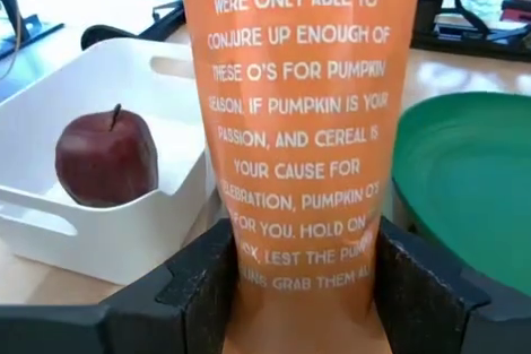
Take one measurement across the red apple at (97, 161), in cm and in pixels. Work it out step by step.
Real size: about 6.1 cm
Edges: (56, 174), (153, 144)
Apparent size = sqrt((153 - 56)^2 + (174 - 144)^2) = 102 px
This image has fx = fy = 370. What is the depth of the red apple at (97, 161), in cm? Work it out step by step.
Distance = focal length * real size / apparent size = 370 * 6.1 / 102 = 22.1 cm
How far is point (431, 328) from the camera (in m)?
0.069
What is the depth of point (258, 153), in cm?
7.5
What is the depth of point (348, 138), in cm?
7.2
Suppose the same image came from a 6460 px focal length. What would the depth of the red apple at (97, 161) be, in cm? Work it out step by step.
Distance = focal length * real size / apparent size = 6460 * 6.1 / 102 = 386.3 cm
